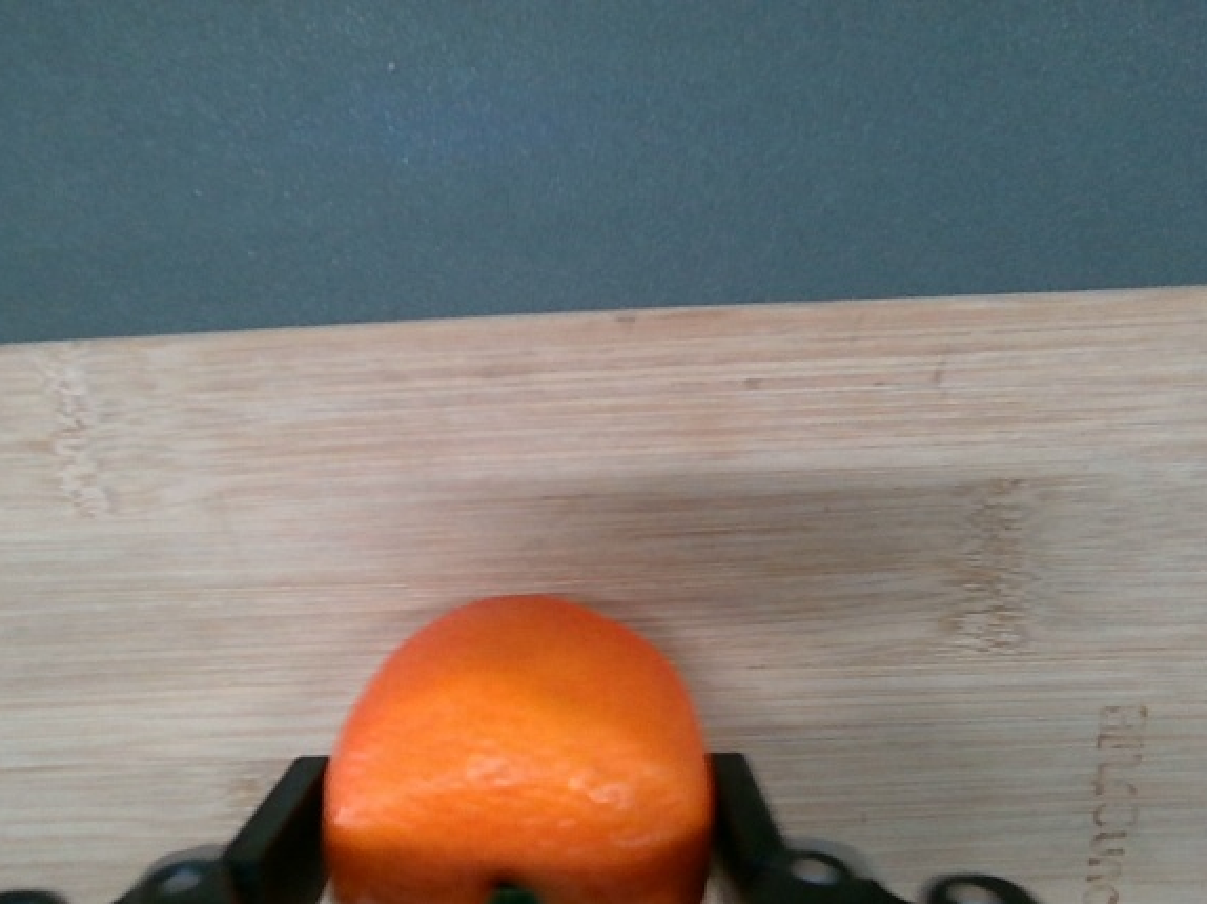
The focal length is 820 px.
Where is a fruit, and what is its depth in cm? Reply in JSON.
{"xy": [518, 789], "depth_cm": 11.8}
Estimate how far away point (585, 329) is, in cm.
15.8
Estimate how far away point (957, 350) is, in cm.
15.6
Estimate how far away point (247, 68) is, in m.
0.159
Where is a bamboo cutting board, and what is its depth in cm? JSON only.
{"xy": [926, 537], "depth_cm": 16.4}
